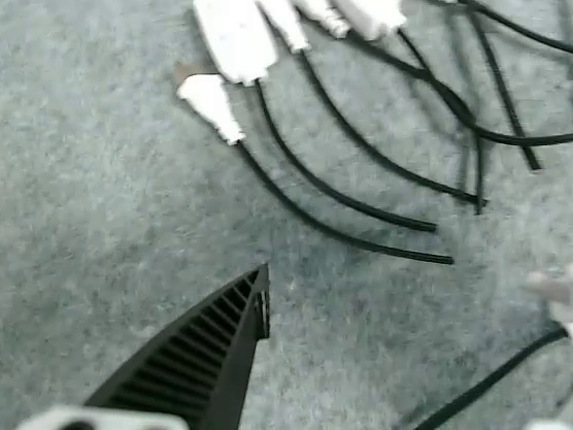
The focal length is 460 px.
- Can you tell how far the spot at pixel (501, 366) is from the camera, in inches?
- The distance between the lens and the spot at pixel (501, 366) is 8.1 inches.
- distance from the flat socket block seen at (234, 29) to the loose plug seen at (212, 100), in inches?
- The flat socket block seen at (234, 29) and the loose plug seen at (212, 100) are 1.5 inches apart.
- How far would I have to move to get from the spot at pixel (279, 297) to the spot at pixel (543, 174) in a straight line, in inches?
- A string stretched from the spot at pixel (279, 297) to the spot at pixel (543, 174) would measure 5.4 inches.
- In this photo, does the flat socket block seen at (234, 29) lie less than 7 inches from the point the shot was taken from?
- No.
